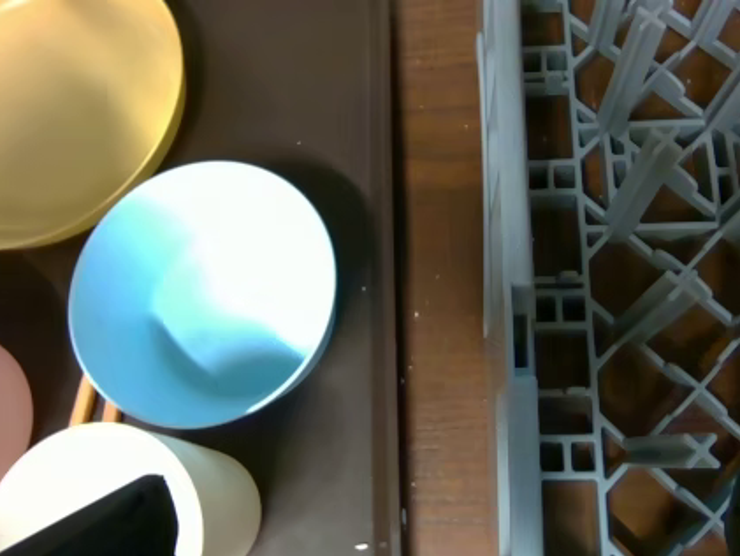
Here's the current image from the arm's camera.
After turning this image 90 degrees to the right, is the blue bowl at (204, 273) in the top or bottom half? top
Hit the blue bowl at (204, 273) sideways toward the nearest side edge of the frame. Which way is that, right or left? left
